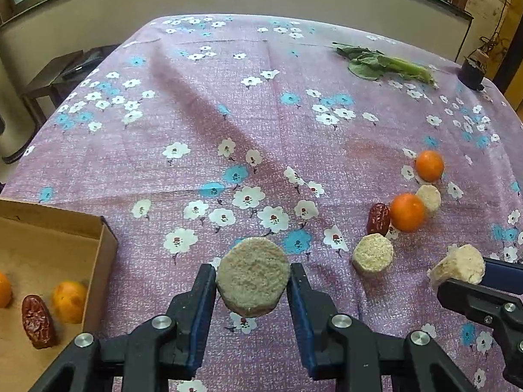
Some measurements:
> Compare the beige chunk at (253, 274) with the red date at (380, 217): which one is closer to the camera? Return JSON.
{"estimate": "beige chunk"}
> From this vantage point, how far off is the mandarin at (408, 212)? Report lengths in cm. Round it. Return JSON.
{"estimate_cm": 20}
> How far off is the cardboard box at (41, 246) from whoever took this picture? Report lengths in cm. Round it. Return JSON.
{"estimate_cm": 19}
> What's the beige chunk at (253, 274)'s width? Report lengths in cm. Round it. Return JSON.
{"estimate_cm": 3}
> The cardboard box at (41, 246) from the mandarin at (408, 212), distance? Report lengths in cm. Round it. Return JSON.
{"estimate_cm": 33}
